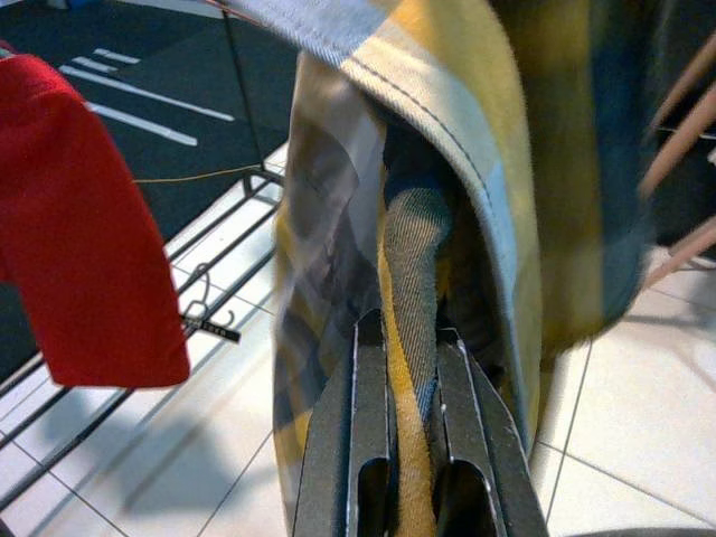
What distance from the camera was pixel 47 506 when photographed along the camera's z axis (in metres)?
0.866

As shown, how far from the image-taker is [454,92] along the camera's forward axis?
78 millimetres

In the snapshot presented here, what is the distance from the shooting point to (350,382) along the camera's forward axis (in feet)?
0.247

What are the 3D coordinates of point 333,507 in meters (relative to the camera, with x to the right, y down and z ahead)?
(-0.004, 0.032, 0.060)

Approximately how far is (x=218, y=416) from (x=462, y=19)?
1036 mm

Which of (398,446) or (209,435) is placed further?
(209,435)

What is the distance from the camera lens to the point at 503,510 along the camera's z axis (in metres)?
0.061

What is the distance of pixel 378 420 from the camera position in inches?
2.75

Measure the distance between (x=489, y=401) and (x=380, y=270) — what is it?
29mm

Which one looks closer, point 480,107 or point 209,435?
point 480,107

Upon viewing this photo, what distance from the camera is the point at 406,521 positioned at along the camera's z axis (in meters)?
0.068

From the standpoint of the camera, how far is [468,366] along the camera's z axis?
0.253 ft

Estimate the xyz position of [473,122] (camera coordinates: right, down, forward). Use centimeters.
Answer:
(1.9, -2.5, 7.8)

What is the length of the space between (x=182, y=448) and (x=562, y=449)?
0.787 metres

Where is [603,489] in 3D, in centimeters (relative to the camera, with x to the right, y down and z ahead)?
(45.8, 42.4, 86.7)

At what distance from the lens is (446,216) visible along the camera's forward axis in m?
0.082

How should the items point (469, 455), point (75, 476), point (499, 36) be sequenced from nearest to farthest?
1. point (469, 455)
2. point (499, 36)
3. point (75, 476)

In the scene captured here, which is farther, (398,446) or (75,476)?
(75,476)

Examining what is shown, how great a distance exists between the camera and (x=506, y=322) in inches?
3.56

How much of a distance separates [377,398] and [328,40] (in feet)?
0.198

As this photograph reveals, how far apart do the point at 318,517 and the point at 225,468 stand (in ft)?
3.183

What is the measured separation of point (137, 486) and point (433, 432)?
1.027 meters

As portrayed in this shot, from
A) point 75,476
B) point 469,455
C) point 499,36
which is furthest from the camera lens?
point 75,476
